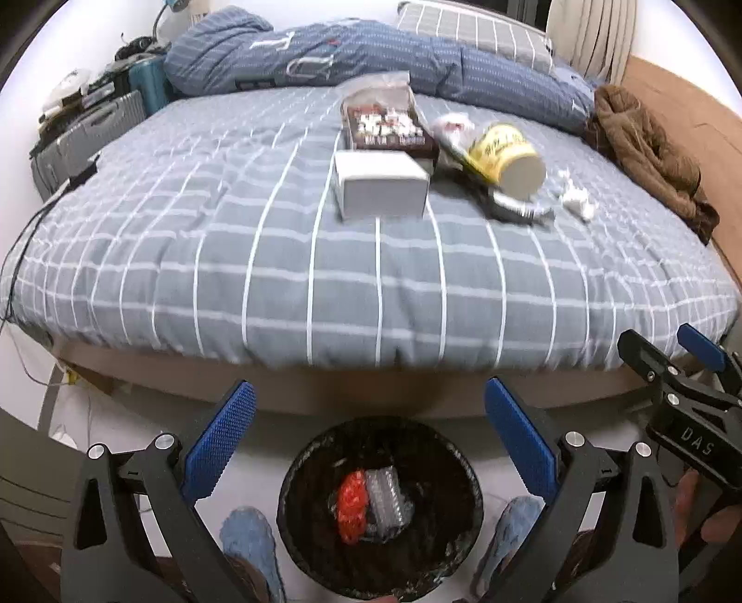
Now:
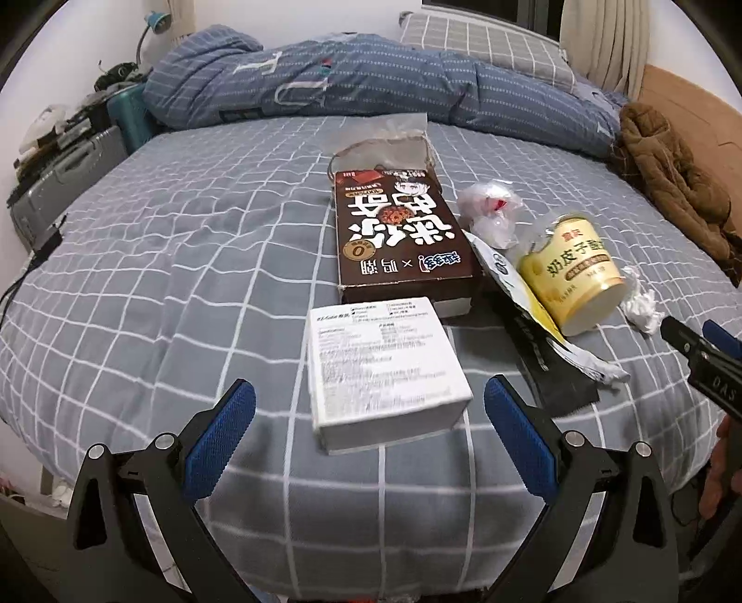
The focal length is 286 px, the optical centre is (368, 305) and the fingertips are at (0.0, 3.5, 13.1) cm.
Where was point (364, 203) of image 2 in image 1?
[366, 118]
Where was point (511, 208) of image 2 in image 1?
[465, 129]
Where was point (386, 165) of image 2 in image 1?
[381, 104]
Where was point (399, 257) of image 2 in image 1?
[388, 138]
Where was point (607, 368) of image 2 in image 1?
[535, 208]
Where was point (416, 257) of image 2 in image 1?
[398, 139]
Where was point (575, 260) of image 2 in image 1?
[501, 144]
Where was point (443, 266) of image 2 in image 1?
[414, 143]
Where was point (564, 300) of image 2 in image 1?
[495, 167]
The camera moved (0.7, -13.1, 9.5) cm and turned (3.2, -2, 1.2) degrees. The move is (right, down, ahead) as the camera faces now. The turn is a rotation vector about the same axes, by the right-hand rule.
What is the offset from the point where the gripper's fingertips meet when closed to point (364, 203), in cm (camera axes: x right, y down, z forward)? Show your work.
In image 1: (366, 118)
Lens distortion: too large to triangulate
Estimated depth ≈ 21.5 cm
Right of the camera ≈ -0.3 cm
Down from the camera ≈ -8.0 cm
From the fingertips = (right, down, depth) - fingertips = (-0.3, -8.0, 21.5) - (0.0, 3.5, 13.1) = (-0.3, -11.5, 8.4) cm
Between the fingers? no
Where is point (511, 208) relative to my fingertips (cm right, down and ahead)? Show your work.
In image 1: (465, 129)
Lens distortion: too large to triangulate
Estimated depth ≈ 22.0 cm
Right of the camera ≈ 12.7 cm
Down from the camera ≈ -8.5 cm
From the fingertips = (right, down, depth) - fingertips = (12.7, -8.5, 22.0) - (0.0, 3.5, 13.1) = (12.7, -12.0, 8.9) cm
Between the fingers? no
